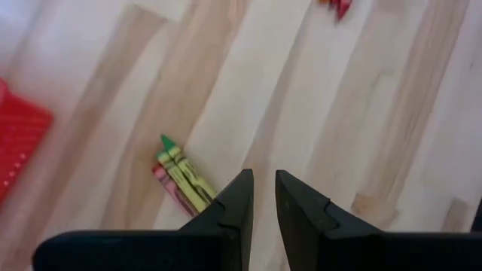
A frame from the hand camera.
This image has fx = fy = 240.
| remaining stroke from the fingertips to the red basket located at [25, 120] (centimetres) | 4.8 |
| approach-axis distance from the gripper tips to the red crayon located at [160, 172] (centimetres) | 6.0 |
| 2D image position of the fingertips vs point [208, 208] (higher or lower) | higher |
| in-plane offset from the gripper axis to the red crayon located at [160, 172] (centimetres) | left: 7.0 / down: 2.9 |
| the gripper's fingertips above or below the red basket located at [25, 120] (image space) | below |
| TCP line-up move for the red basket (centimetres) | left: 14.6 / up: 1.4 |
